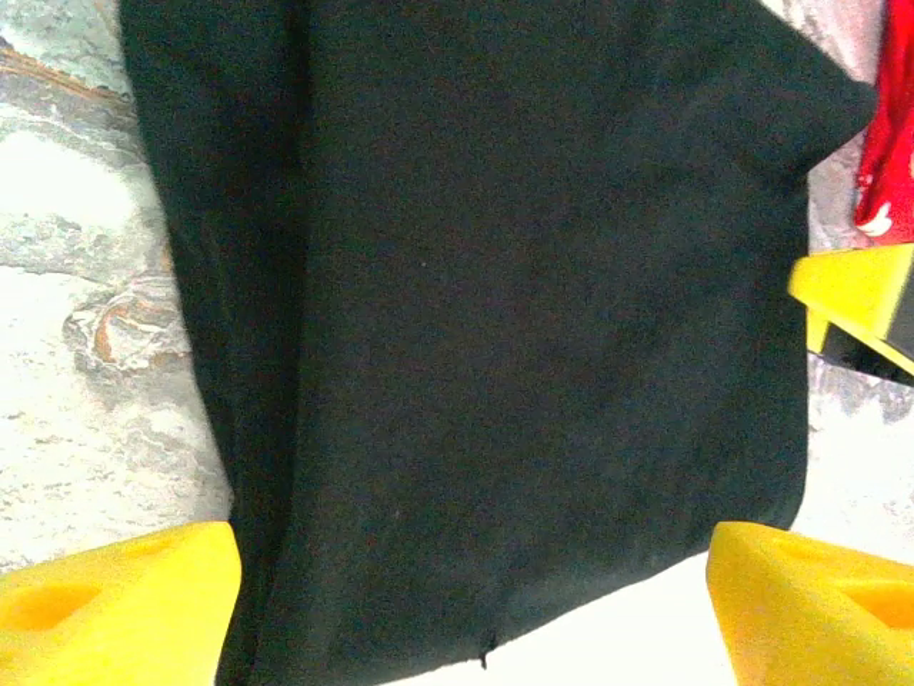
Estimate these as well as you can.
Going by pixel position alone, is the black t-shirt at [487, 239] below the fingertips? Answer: No
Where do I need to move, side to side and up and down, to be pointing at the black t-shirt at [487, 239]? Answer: Right 0.5 centimeters / up 2.2 centimeters
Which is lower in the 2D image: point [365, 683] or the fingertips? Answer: Point [365, 683]
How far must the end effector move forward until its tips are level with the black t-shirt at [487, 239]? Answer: 11.8 centimeters
